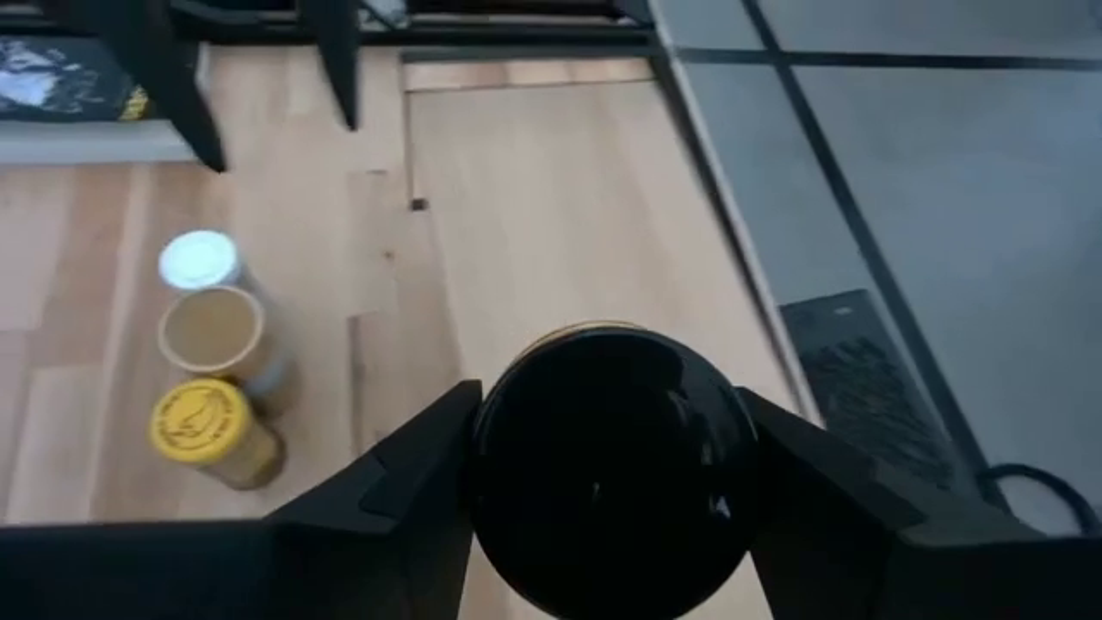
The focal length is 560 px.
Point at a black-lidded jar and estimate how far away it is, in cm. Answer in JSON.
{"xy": [606, 457], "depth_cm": 8.2}
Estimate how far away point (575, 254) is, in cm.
36.5
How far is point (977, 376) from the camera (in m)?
1.480
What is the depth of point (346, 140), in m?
0.553
